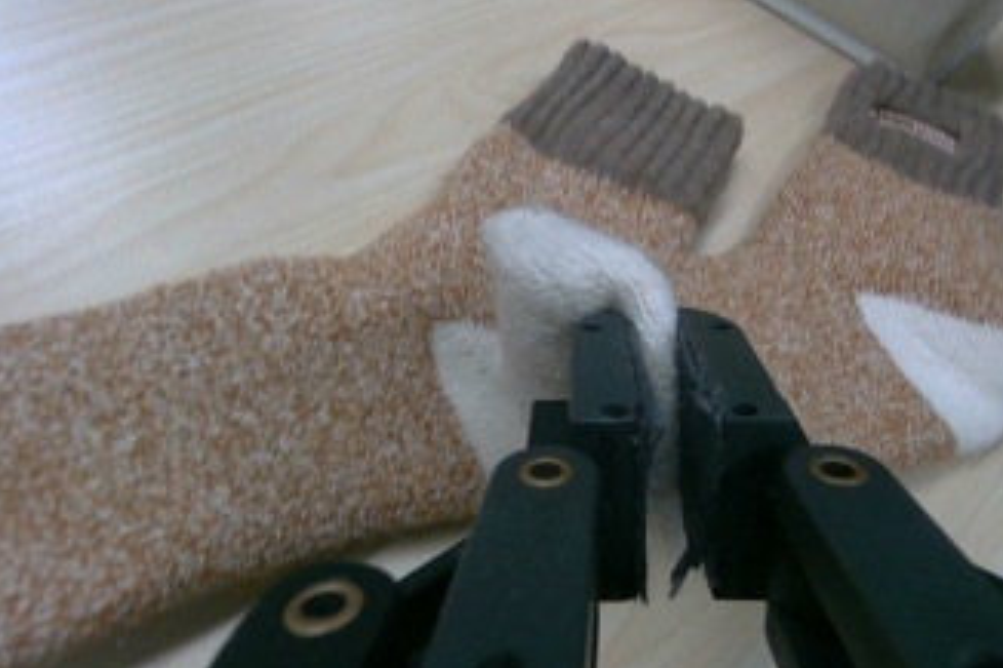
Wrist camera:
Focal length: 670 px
> After a horizontal flip of this frame, like a selfie preview, where would the sock at [866, 290] appear: left or right?
Left.
> Hit the sock at [866, 290] from its left side, as seen in the image: would it move toward the picture's middle?
No.
> If each object's y is its pixel distance from the top edge of the image, which is nearer zero, the ribbed cuff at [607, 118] or the sock at [866, 290]?
The ribbed cuff.
